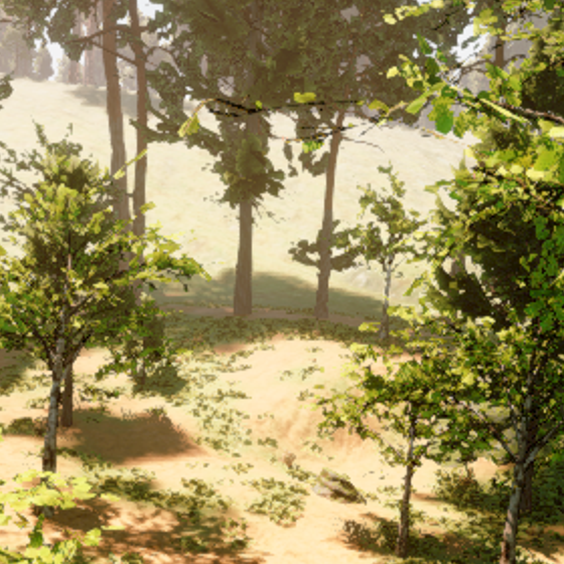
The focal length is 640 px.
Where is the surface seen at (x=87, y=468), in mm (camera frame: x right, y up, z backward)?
(-5684, -5522, -18128)

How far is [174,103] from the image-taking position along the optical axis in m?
37.1

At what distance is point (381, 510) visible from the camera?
59.0 feet

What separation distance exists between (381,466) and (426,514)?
505 centimetres

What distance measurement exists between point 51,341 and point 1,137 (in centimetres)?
6583

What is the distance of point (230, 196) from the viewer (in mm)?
34492

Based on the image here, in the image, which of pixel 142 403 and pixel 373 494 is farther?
pixel 142 403

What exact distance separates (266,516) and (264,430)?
7.46m

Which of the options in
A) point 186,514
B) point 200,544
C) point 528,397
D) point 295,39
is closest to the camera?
point 528,397

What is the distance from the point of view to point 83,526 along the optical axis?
14.2 m

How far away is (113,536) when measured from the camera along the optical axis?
1411 cm

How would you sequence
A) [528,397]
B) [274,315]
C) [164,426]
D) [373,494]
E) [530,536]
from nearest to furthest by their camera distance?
[528,397] < [530,536] < [373,494] < [164,426] < [274,315]

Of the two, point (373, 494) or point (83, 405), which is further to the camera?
point (83, 405)

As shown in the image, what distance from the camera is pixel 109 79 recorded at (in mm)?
43062

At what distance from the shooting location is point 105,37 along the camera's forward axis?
43332 mm

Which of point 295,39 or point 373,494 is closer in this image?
point 373,494

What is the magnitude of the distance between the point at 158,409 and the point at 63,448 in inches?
202

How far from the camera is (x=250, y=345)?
29998 millimetres

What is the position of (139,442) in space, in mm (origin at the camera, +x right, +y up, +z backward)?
(-4703, -5403, -20682)

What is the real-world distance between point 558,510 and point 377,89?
23.9 meters

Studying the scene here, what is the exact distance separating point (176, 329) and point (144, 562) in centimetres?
2044

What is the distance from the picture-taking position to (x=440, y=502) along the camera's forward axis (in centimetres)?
1994

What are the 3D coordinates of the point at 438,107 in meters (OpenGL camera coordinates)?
(1.46, 1.53, -6.47)
